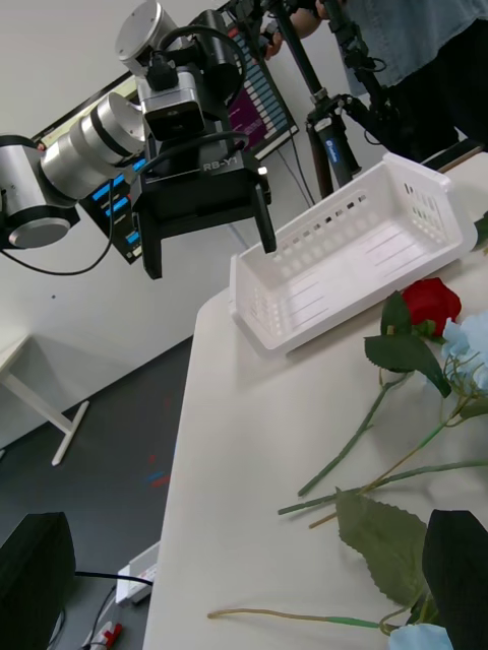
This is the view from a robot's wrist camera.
What is the depth value of the surface at <138, 525>, in meters?
1.82 m.
Out of the surface at <29, 457> and the slotted tray at <345, 253>, which one is the farther away?
The surface at <29, 457>.
camera to the surface at <391, 250> longer than camera to the surface at <160, 140>?
Yes.
How far from the surface at <31, 499> is the slotted tray at <345, 253>, in meters?
2.76 m.
Given the surface at <170, 452> and the surface at <46, 432>, return the one farther from the camera.
The surface at <46, 432>.
